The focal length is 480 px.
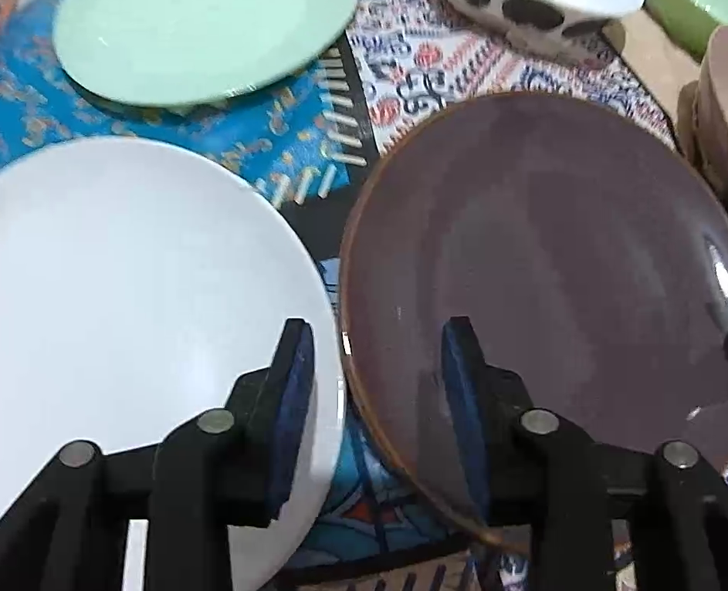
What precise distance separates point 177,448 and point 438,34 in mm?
221

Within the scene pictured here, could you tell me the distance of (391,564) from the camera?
0.141 meters

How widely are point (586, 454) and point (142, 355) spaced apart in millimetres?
148

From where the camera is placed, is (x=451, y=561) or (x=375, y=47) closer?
(x=451, y=561)

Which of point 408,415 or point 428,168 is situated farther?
point 428,168

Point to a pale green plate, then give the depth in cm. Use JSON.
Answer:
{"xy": [210, 8], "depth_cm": 22.1}

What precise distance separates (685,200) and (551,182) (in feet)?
0.232

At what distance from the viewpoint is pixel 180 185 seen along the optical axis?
0.572 ft

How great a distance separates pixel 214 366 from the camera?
0.160 metres

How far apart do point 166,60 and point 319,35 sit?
0.081 meters

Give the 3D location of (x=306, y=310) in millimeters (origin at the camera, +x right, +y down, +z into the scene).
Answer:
(-20, 5, 165)

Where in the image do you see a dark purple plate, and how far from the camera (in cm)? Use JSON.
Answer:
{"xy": [543, 271], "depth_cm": 17.5}

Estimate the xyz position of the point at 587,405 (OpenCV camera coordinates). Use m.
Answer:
(0.080, 0.043, 0.157)

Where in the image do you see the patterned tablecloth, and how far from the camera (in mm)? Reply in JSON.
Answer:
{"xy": [256, 123], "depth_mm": 199}

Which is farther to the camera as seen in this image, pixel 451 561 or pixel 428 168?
pixel 428 168

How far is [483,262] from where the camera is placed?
17.1 centimetres

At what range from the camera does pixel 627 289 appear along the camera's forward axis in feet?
0.577

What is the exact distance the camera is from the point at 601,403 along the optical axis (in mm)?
158

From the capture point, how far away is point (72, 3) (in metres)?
0.200

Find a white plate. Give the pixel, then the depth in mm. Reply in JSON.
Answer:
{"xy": [101, 317], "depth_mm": 161}

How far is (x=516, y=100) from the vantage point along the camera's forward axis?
0.595 feet
